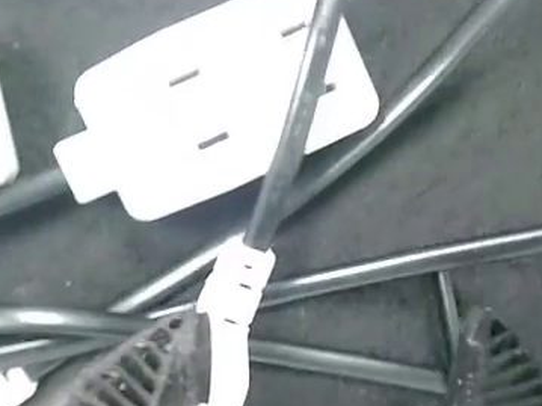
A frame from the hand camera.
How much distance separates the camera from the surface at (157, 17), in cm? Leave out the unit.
13.6
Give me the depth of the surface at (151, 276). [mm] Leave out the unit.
135
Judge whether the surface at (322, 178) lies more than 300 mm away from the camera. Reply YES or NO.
NO.
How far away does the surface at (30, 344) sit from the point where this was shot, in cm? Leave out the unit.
13.0
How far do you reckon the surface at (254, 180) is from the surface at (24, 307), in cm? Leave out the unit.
5.1
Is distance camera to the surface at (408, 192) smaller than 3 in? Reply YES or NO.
NO.
